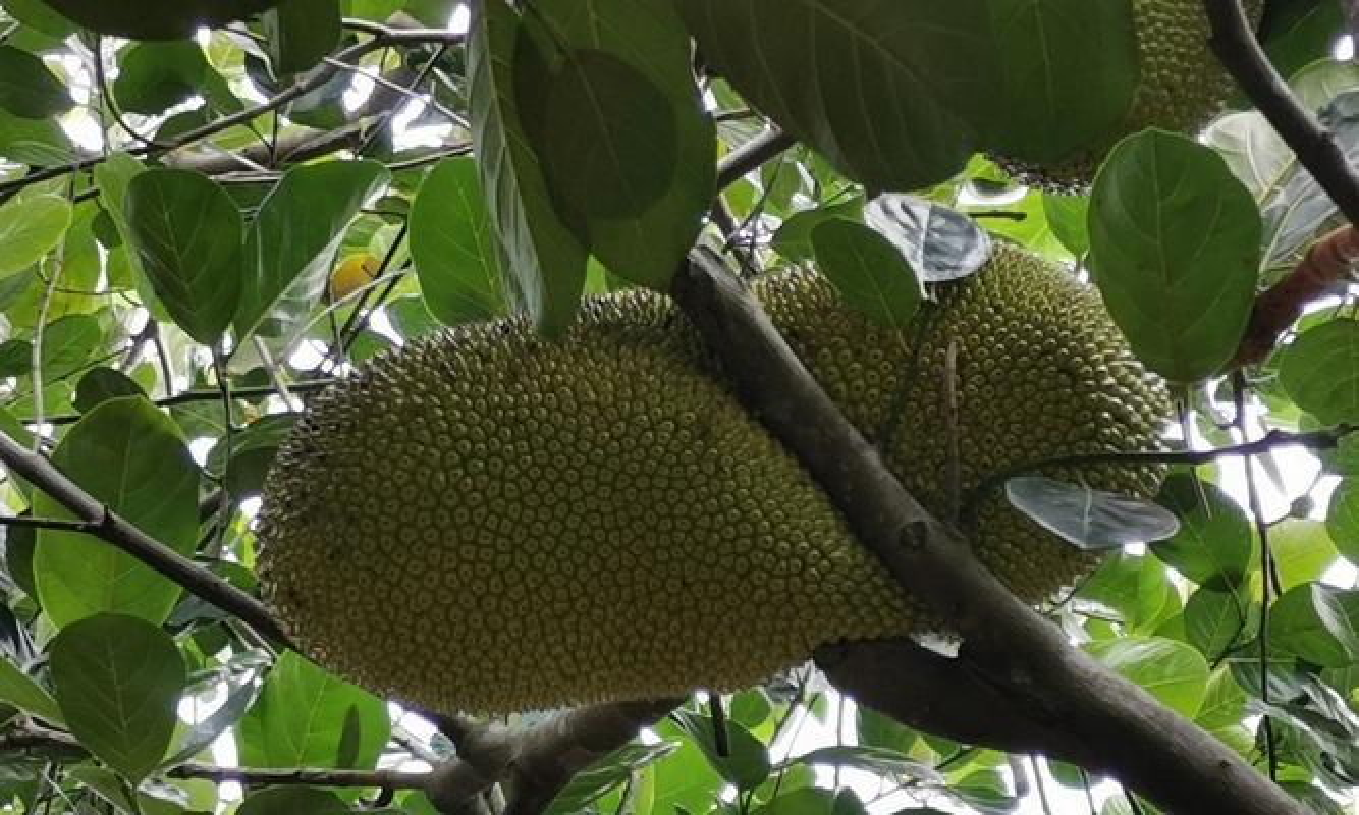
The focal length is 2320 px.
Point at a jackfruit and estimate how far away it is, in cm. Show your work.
Pixel: (661, 492)
Endpoints: (263, 577), (1156, 388)
Span in the image = √((1156 − 263)² + (577 − 388)²) = 913 px
True span ≈ 48.5 cm
Distance from the camera = focal length × true span / span in the image = 2320 × 48.5 / 913 = 123.2 cm
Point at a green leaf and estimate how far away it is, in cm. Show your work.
Pixel: (1174, 253)
Endpoints: (1152, 131), (1197, 379)
Span in the image = √((1197 − 1152)² + (379 − 131)²) = 252 px
True span ≈ 11.9 cm
Distance from the camera = focal length × true span / span in the image = 2320 × 11.9 / 252 = 109.6 cm
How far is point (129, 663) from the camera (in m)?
1.200
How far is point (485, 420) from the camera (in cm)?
122.9
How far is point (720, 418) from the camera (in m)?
1.259
